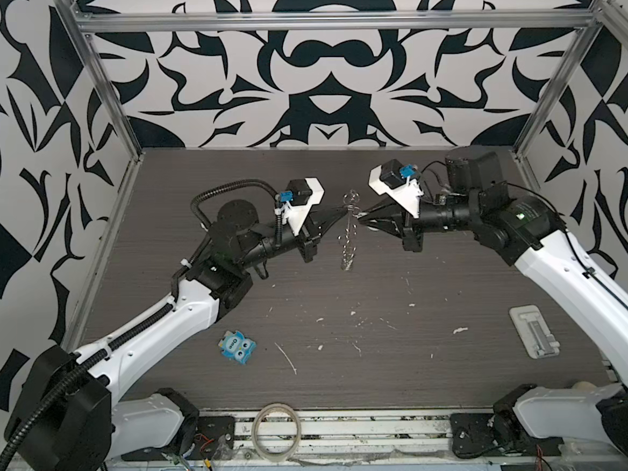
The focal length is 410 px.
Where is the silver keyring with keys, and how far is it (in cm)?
(370, 272), 97.3 cm
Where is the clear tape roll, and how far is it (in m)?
(261, 450), 0.732 m
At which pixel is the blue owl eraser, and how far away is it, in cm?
(235, 345), 85.0 cm
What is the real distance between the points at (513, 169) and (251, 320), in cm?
87.4
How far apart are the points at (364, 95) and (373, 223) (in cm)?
57.0
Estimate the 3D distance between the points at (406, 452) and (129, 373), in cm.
54.4
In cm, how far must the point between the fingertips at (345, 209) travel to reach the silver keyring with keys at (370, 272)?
33.0
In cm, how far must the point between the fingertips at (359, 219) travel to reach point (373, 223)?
2.5
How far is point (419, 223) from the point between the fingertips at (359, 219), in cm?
10.7
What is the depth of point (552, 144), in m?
1.125
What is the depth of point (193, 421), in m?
0.662
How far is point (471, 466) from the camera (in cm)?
72.8
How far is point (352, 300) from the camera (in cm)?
93.1
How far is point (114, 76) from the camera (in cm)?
106.9
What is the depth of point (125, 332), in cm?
47.6
